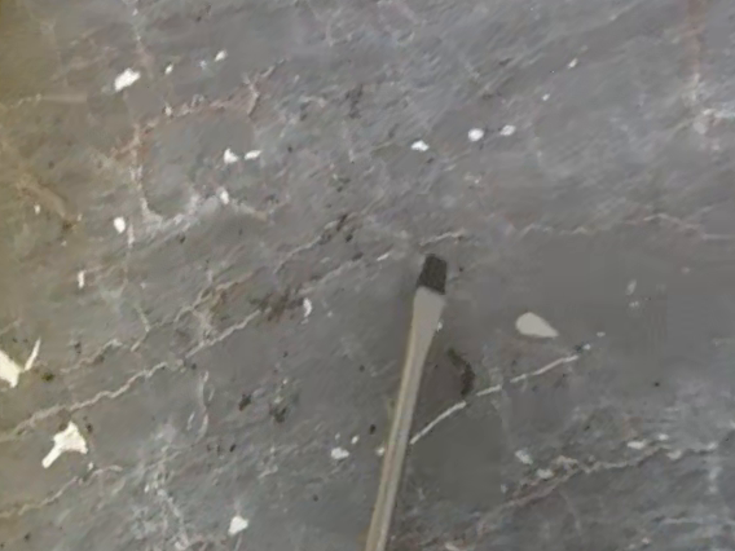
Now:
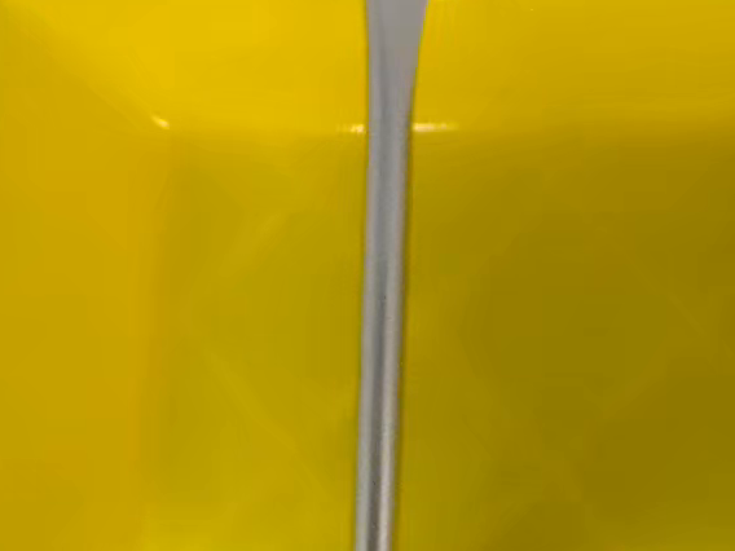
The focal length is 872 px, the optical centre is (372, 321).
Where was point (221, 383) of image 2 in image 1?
out of view
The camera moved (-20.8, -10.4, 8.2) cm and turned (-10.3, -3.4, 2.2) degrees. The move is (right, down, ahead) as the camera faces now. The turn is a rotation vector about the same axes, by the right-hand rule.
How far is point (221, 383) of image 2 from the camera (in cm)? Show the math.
In image 1: out of view, so can't triangulate
Depth ≈ 17.3 cm
